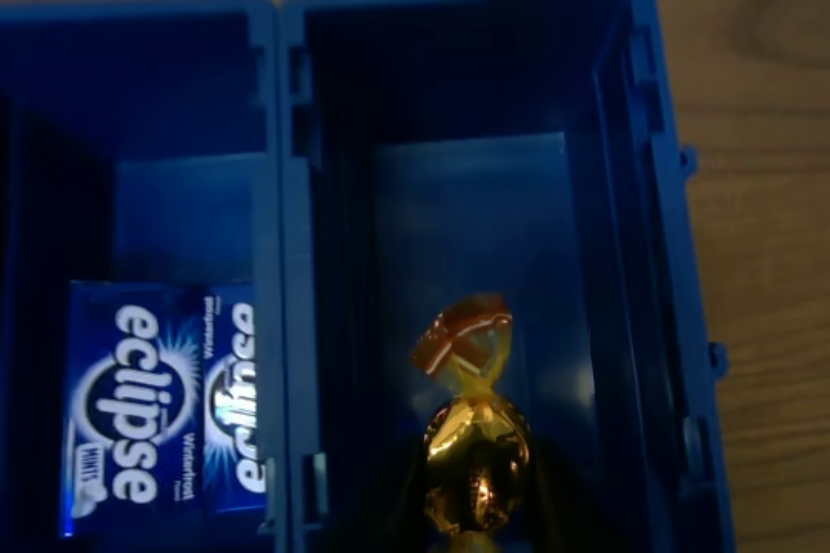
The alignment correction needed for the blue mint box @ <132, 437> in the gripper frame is 0.112 m to the left and 0.044 m down.
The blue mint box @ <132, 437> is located 0.127 m from the end effector's fingertips.
